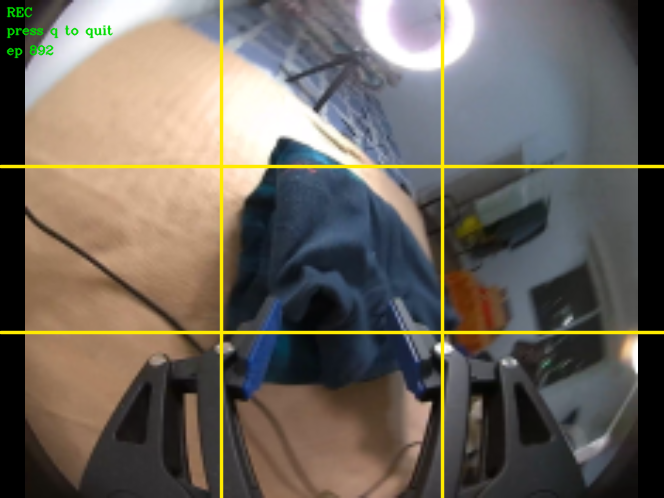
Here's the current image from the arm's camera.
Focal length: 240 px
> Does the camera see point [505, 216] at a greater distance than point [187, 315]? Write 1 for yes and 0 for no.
1
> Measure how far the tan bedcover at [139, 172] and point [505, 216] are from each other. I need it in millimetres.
2745 millimetres.
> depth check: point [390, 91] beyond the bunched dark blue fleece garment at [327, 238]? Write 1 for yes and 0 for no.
1
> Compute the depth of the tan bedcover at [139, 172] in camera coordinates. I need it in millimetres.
155 millimetres.
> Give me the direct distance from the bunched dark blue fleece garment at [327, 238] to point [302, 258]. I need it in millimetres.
25 millimetres.
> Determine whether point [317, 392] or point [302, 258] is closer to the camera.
Point [302, 258].
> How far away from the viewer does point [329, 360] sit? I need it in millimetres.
170 millimetres.
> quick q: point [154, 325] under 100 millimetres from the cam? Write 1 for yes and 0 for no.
0
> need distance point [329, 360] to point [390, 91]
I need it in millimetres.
1799 millimetres.
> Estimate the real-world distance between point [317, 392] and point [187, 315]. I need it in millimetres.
168 millimetres.
